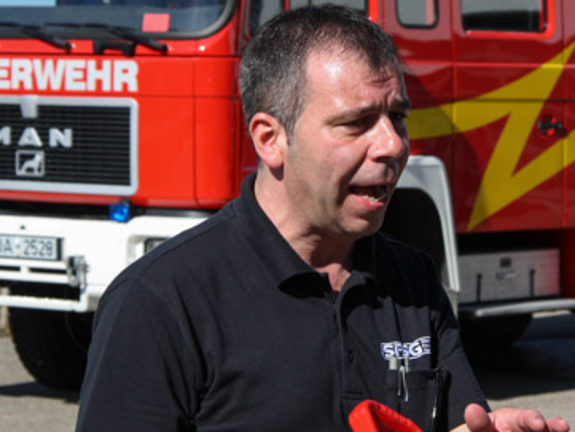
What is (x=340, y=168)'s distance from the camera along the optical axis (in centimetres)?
280

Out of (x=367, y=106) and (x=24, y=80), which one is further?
(x=24, y=80)

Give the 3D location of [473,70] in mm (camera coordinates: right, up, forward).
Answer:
(1068, 831, 9566)

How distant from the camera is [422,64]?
30.6 feet

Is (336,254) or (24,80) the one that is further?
(24,80)

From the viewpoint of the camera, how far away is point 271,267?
2.76 m

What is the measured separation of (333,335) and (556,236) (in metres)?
7.87

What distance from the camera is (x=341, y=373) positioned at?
274cm

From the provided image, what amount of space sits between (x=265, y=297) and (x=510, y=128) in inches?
283

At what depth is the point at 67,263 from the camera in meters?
8.87

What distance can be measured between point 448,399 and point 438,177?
20.5 feet

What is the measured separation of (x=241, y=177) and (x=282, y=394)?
19.7 ft

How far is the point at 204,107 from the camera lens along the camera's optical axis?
859 centimetres

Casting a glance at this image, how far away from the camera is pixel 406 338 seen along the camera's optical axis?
9.43 feet

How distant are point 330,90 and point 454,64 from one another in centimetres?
678

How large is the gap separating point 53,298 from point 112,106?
1095 millimetres

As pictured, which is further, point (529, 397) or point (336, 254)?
point (529, 397)

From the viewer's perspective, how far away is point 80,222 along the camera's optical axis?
8865 millimetres

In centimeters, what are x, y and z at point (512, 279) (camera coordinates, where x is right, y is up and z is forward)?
(136, -39, 1011)

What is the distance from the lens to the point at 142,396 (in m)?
2.57

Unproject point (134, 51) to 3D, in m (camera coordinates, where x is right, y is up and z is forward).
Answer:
(-0.79, 0.85, 8.72)
